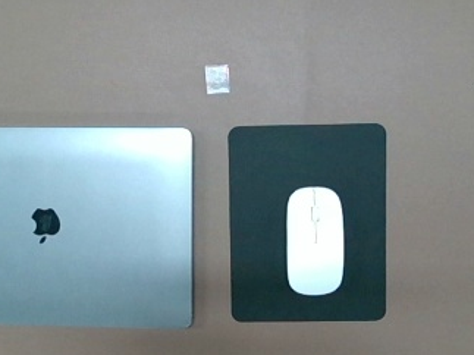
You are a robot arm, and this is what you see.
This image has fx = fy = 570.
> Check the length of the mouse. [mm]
115 millimeters.
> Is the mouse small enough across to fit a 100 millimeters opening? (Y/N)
Y.
